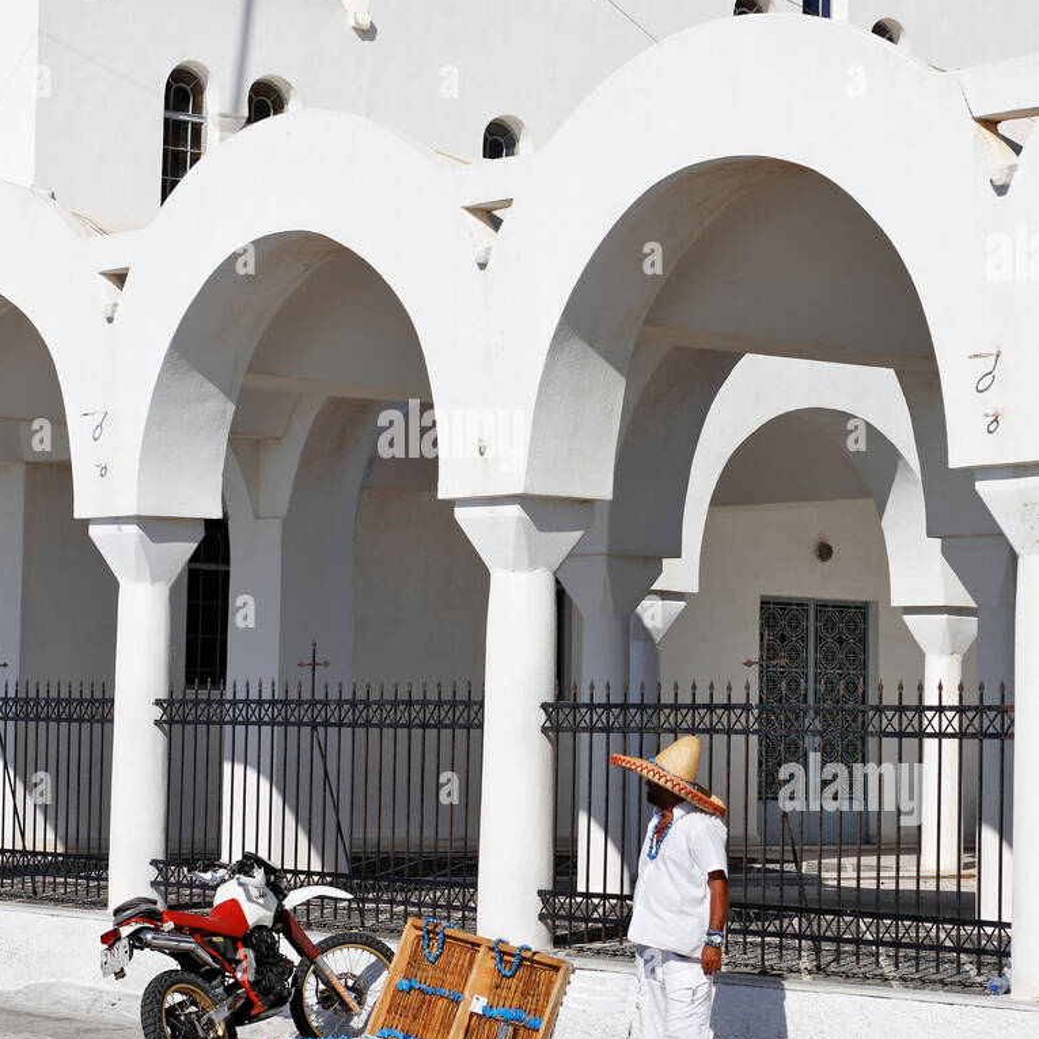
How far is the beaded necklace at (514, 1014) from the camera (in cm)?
851.6
